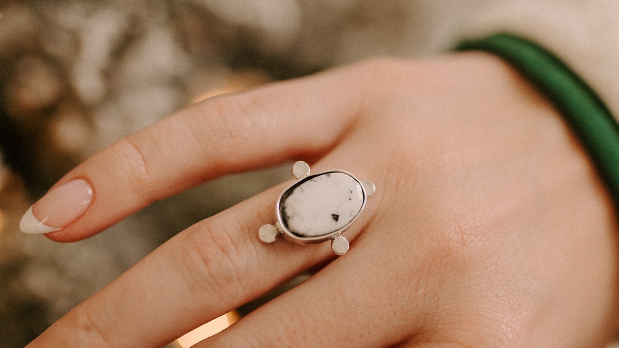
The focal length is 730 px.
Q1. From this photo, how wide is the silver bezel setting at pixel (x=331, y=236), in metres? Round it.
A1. Approx. 0.02 metres

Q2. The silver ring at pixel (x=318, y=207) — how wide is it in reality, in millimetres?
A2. Approx. 20 millimetres

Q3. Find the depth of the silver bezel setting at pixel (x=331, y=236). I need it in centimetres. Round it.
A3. Approx. 14 centimetres

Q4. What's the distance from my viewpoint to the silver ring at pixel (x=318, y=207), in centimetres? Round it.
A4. Approx. 14 centimetres

